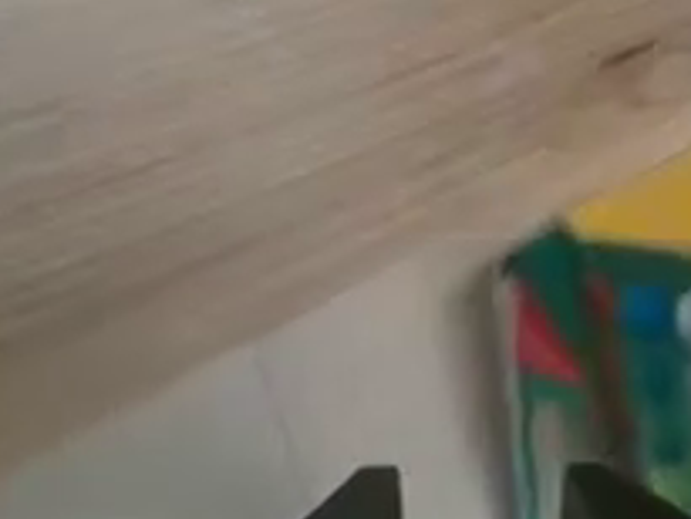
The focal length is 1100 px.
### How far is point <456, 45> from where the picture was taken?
Approximately 4.7 inches.

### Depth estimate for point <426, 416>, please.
Approximately 4.8 inches.

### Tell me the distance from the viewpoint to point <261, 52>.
Approximately 4.2 inches.

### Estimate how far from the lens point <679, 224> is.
Approximately 4.8 inches.

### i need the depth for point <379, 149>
Approximately 4.5 inches.

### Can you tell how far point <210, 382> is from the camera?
Approximately 4.1 inches.

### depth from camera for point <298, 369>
Approximately 4.4 inches.

